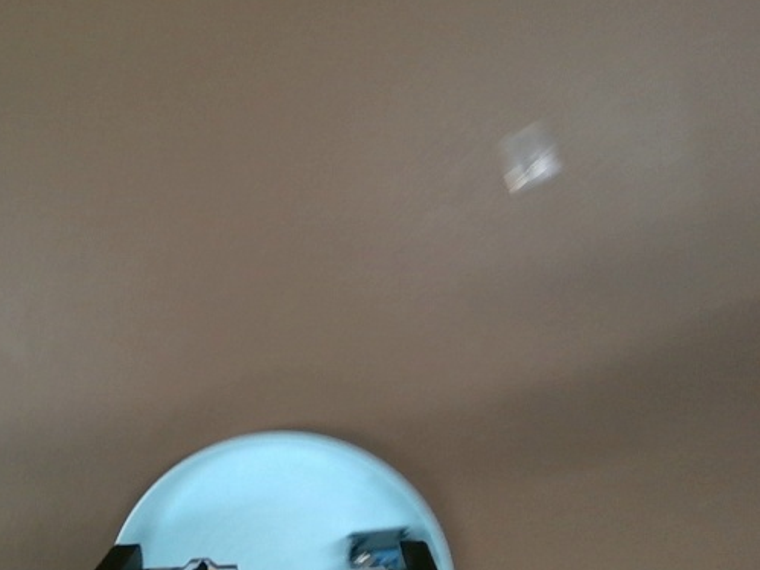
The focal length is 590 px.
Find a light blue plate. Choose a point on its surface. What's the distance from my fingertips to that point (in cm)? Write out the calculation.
Where the fingertips would meet: at (270, 566), depth: about 16.4 cm
Light blue plate: at (267, 503), depth: about 32.1 cm
Ahead = object depth - fingertip depth = 32.1 - 16.4 = 15.7 cm
Right of the fingertips: about -1.2 cm
Down from the fingertips: about 2.5 cm
Distance = sqrt(ahead^2 + right^2 + down^2) = sqrt(15.7^2 + (-1.2)^2 + 2.5^2) = 15.9 cm
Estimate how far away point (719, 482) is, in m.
0.328
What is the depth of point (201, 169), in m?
0.311
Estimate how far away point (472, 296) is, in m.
0.319
